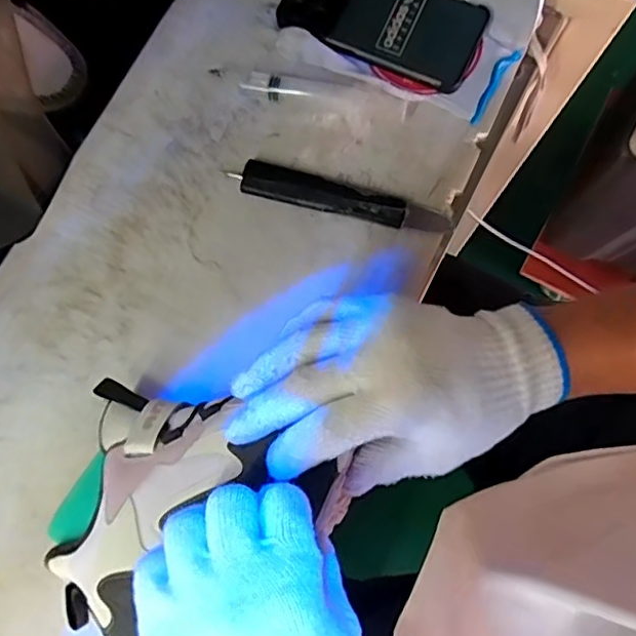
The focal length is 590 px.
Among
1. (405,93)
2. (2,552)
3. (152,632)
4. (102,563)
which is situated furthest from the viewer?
(405,93)

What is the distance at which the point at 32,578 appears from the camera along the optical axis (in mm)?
412

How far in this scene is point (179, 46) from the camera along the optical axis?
496mm

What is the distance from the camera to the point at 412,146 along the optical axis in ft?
1.568

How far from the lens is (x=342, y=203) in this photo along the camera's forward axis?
0.457 meters

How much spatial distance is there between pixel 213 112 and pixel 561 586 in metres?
0.412

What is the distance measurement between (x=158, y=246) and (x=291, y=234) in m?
0.106

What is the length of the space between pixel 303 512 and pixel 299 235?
23.6 cm

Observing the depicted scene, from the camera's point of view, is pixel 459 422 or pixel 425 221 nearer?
pixel 459 422

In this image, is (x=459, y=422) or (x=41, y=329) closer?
(x=459, y=422)

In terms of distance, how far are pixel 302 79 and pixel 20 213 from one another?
24.7 centimetres

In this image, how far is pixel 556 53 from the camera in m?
0.554

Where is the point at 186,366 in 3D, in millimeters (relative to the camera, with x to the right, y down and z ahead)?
(-99, 36, 442)

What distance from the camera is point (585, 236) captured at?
1.027m

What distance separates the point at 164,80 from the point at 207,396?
0.885 feet

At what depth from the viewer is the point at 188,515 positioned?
0.294 metres

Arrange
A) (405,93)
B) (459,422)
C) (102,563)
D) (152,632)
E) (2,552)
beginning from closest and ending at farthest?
1. (152,632)
2. (459,422)
3. (102,563)
4. (2,552)
5. (405,93)

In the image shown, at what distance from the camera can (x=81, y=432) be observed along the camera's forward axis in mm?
432

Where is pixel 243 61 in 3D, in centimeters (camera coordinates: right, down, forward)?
(-6.4, -22.0, 49.5)

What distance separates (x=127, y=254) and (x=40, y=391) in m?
0.120

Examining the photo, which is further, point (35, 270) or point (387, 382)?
point (35, 270)

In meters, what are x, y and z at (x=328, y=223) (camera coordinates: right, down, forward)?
(0.008, -0.075, 0.465)

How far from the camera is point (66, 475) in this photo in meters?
0.427
